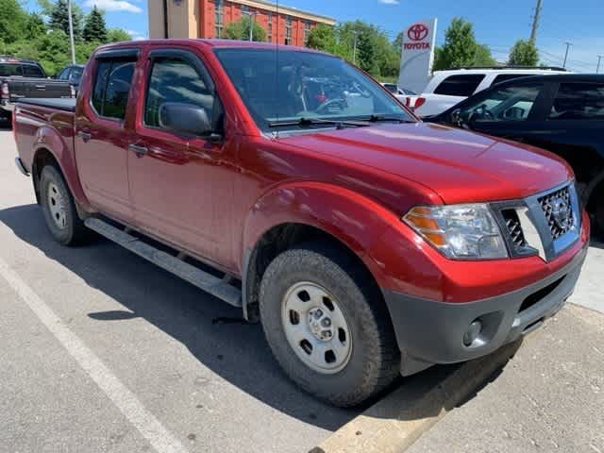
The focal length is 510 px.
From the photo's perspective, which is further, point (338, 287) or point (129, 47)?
point (129, 47)

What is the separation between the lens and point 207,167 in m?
3.12

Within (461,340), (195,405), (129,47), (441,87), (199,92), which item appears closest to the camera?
(461,340)

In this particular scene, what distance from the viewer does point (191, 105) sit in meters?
3.03

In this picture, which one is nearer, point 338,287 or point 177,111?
point 338,287

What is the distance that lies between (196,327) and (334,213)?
1713mm

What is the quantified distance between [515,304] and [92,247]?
4.27m

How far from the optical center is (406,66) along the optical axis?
2716cm

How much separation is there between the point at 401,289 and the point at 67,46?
62.7 m

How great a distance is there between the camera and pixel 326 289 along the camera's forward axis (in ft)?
8.18

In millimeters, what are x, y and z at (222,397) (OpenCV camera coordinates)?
(-438, 941, 2818)

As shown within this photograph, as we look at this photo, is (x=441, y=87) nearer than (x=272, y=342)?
No

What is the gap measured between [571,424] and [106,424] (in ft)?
7.71

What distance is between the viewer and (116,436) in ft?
8.17

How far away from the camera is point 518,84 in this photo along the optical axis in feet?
19.6

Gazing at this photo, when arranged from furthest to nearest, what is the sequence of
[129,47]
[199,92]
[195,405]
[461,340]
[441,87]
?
[441,87] → [129,47] → [199,92] → [195,405] → [461,340]

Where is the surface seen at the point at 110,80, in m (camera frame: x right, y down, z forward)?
(-1.59, -1.22, 4.28)

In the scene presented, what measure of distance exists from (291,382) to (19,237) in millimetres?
3999

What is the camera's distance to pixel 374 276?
2.27 m

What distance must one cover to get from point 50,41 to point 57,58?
11.2ft

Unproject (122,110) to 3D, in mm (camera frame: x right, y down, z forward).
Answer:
(-1390, -894, 3967)

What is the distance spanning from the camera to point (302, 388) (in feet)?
9.25

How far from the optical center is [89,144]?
4.37 m
